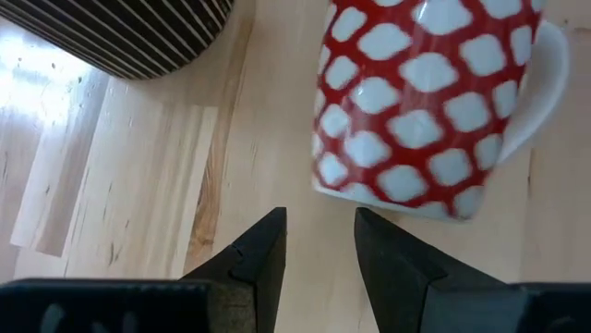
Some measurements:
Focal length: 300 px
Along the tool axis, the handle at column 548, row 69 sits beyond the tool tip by 6.5 centimeters.
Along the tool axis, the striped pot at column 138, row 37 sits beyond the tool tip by 8.0 centimeters.
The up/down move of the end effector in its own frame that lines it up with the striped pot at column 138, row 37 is 6.8 centimeters up.
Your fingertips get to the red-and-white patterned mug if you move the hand 3.1 centimeters right, 5.6 centimeters up and 0.4 centimeters forward.
